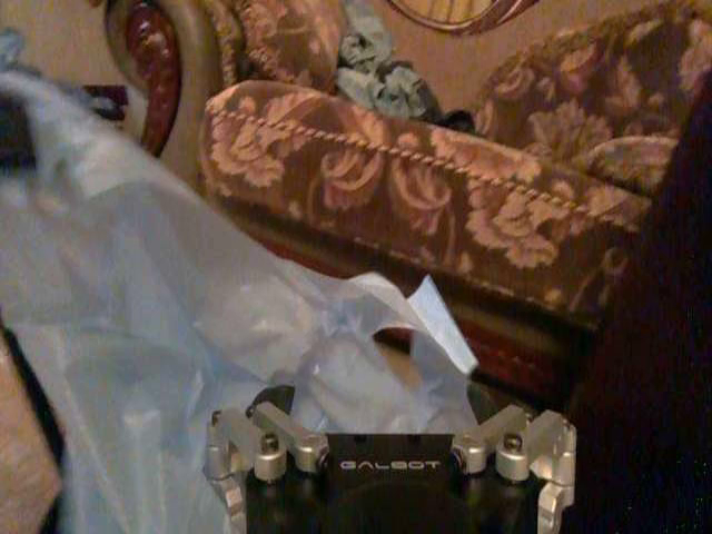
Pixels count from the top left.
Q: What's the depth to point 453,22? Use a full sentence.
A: The distance from the camera to point 453,22 is 5.0 feet.
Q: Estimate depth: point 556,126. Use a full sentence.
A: From where the picture was taken, point 556,126 is about 4.0 feet away.
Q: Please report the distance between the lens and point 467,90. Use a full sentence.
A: The photo places point 467,90 at a depth of 4.8 feet.
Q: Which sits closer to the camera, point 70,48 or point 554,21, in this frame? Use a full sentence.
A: The nearer to the camera, of point 70,48 and point 554,21, is point 554,21.
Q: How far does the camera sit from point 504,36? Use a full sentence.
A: The depth of point 504,36 is 4.8 feet.
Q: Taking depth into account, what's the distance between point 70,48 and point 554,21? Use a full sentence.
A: Between point 70,48 and point 554,21, the distance is 7.7 feet.
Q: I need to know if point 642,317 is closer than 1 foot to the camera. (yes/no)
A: no
